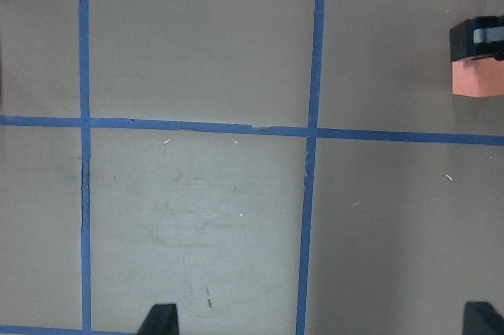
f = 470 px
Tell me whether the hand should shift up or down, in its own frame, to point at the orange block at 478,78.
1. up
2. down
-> 1
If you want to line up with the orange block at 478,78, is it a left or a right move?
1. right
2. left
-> 1
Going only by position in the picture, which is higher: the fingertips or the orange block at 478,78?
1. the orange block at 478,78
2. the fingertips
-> 1
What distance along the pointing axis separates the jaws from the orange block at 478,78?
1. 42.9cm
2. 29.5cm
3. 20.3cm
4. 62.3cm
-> 2
